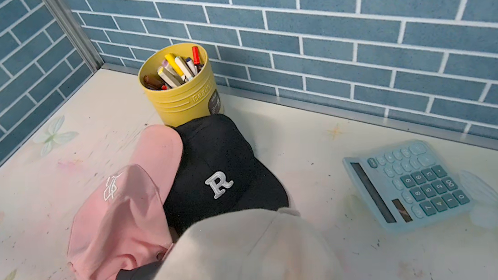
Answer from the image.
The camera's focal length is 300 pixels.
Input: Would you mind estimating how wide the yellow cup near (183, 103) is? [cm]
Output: ~11.0 cm.
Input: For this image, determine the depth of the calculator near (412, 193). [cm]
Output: ~43.2 cm.
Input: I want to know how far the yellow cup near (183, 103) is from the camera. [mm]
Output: ~480 mm.
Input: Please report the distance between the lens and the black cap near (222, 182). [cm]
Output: ~44.5 cm.
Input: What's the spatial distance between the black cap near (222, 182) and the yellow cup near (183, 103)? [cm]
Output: ~13.3 cm.
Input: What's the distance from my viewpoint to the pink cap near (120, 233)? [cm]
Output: ~41.2 cm.
